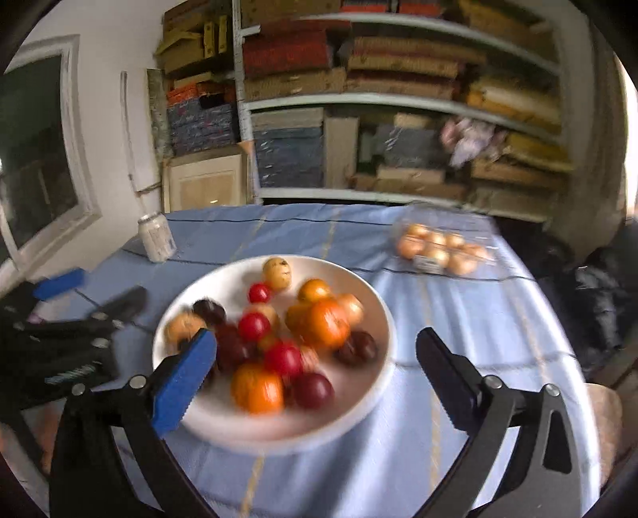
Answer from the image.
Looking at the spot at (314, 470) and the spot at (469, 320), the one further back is the spot at (469, 320).
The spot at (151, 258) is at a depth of 0.408 m.
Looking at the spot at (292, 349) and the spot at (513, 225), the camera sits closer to the spot at (292, 349).
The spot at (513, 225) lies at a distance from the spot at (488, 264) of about 1.096 m.
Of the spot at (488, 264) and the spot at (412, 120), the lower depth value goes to the spot at (488, 264).
